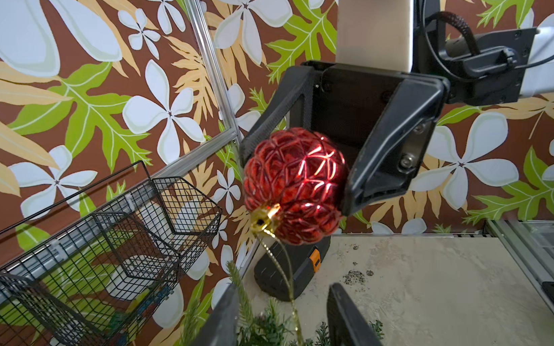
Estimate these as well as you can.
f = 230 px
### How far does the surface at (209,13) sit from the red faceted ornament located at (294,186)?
743 millimetres

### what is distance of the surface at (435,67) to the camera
197 millimetres

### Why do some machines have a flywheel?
A flywheel stores rotational energy and helps keep the machine's speed steady.

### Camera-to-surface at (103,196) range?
407 millimetres

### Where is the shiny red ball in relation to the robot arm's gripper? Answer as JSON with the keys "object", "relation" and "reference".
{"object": "shiny red ball", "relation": "in", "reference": "black gripper"}

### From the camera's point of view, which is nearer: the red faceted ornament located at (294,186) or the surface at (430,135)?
the red faceted ornament located at (294,186)

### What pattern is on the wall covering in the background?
White flowers and leaves on brown

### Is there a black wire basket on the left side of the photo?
Yes, there is a black wire basket on the left.

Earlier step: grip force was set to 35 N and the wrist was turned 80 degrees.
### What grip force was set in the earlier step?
35 N

